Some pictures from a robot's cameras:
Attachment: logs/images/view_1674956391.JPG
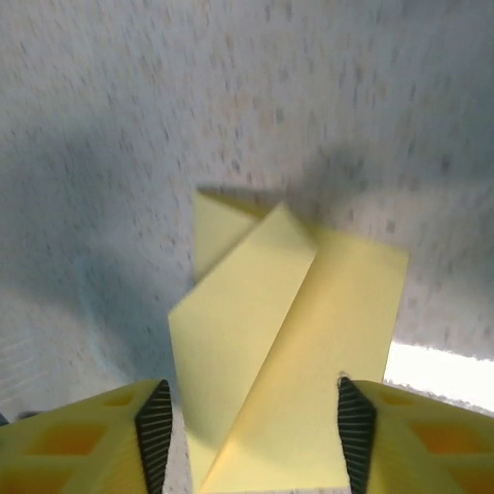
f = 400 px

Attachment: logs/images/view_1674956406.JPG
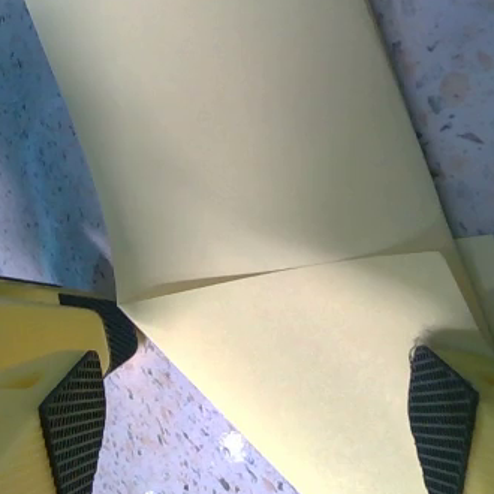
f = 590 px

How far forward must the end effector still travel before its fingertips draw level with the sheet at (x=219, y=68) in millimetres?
43 millimetres
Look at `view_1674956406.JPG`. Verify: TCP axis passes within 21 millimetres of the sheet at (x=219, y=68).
no
